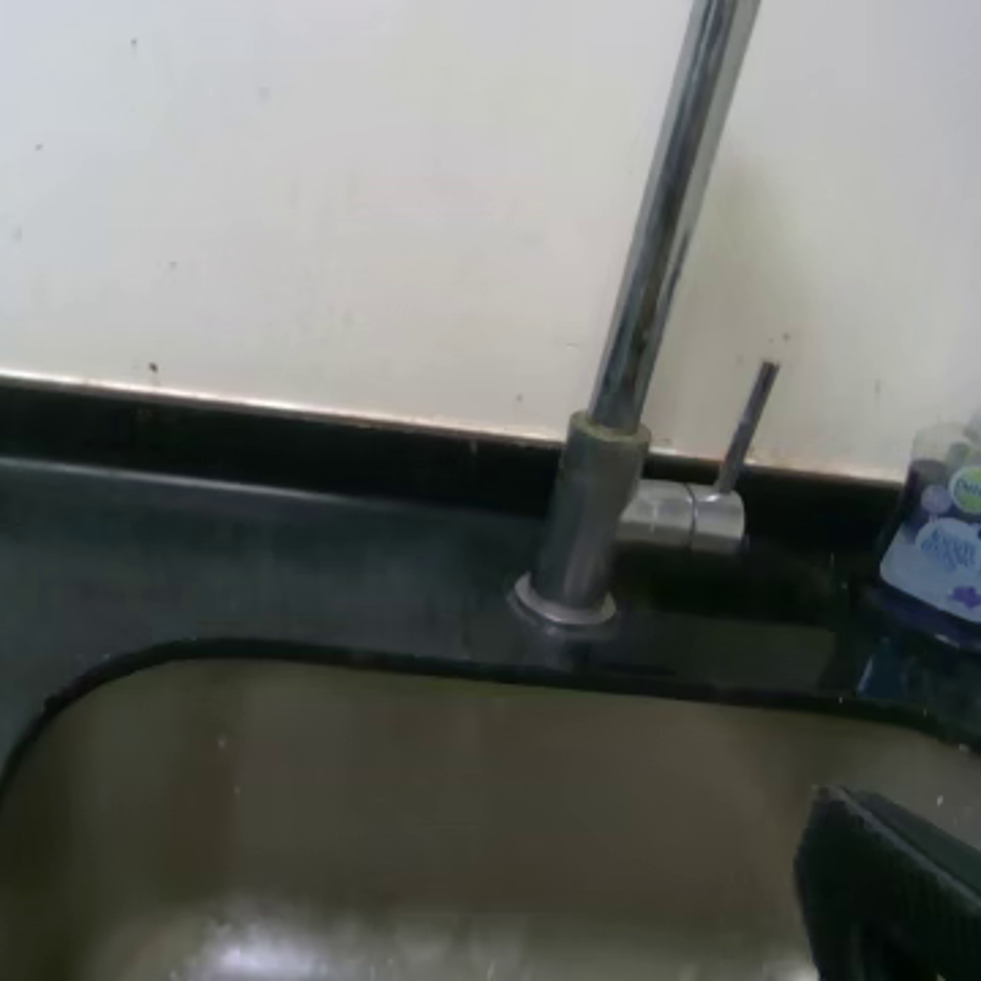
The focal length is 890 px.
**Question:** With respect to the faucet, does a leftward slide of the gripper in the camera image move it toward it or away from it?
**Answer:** Away from it

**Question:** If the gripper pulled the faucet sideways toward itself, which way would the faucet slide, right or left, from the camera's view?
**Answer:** Left

